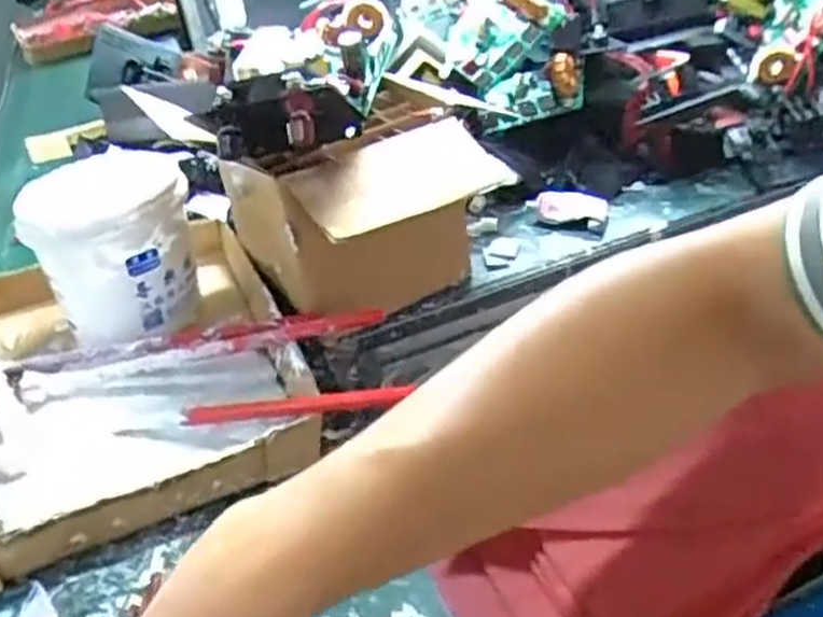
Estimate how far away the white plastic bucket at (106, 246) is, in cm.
65.0
